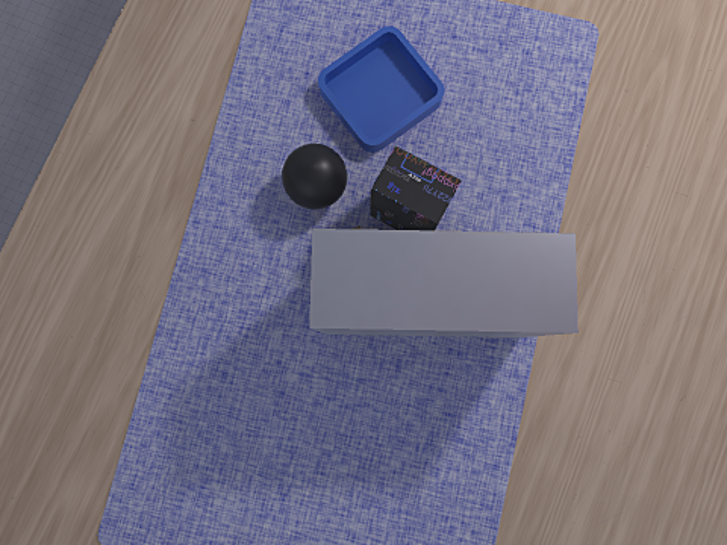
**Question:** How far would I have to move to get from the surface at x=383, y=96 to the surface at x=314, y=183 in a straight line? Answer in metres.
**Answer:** ~0.14 m

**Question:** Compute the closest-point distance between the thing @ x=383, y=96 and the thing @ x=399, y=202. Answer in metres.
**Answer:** ~0.03 m

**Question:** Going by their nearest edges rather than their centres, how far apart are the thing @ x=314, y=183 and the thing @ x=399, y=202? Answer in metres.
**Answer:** ~0.03 m

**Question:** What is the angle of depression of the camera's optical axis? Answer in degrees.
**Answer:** ~82°

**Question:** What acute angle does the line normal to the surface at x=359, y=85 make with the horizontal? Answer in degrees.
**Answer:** ~90°

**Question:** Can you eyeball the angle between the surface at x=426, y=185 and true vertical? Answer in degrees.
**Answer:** ~90°

